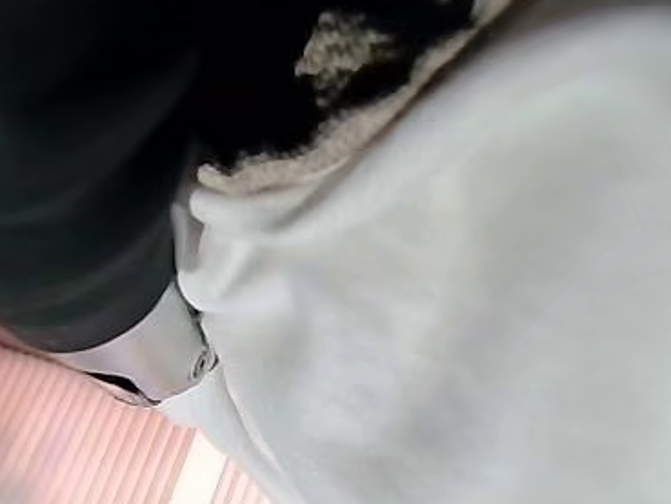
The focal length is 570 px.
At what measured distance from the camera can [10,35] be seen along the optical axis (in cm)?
9.8

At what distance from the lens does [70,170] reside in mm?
95

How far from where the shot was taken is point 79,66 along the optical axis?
0.293ft

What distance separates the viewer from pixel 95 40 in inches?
3.58

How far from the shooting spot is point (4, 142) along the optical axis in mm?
82

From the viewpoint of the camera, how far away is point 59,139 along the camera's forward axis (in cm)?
9.0
